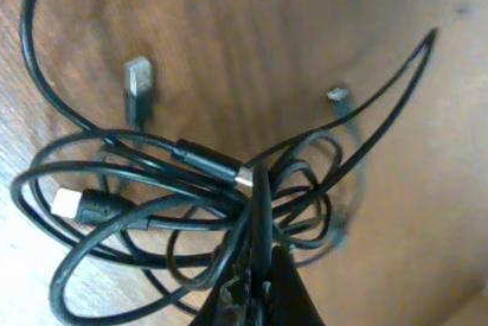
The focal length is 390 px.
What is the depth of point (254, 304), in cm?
6.8
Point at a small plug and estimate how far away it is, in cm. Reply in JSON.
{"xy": [90, 206], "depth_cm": 18.3}
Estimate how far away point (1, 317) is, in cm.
21.1
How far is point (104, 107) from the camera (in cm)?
17.7
